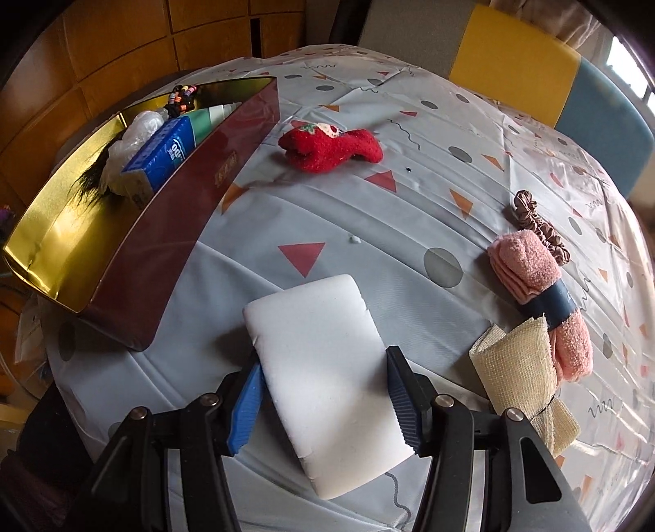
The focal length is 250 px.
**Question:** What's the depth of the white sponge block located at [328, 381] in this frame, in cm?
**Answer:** Approx. 10.0 centimetres

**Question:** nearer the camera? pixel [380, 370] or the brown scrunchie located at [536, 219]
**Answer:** Pixel [380, 370]

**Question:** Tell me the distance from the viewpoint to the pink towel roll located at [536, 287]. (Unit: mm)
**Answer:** Approx. 125 millimetres

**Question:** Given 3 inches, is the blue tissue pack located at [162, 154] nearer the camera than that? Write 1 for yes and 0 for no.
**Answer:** 0

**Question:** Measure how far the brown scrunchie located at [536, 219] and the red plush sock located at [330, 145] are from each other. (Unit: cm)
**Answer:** Approx. 20.7 centimetres

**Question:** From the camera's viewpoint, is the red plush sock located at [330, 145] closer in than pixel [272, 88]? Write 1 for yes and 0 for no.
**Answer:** 1

